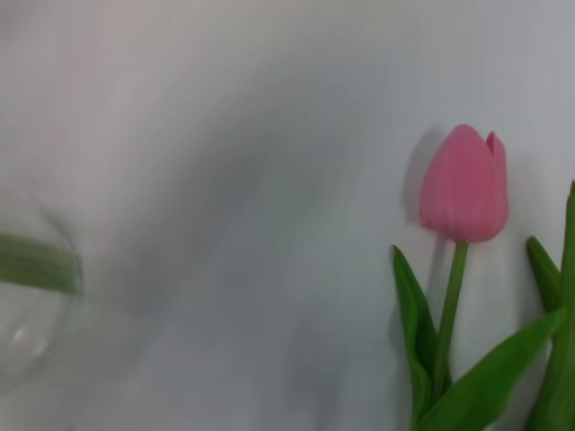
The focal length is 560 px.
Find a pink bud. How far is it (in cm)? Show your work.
Location: (464, 192)
Edge pixels: (463, 125), (463, 241)
Span in the image = 241 - 125 = 116 px
True span: about 4.7 cm
Depth = focal length * true span / span in the image = 560 * 4.7 / 116 = 22.7 cm
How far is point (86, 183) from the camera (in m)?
0.234
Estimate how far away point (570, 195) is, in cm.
24.2
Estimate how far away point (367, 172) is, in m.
0.243
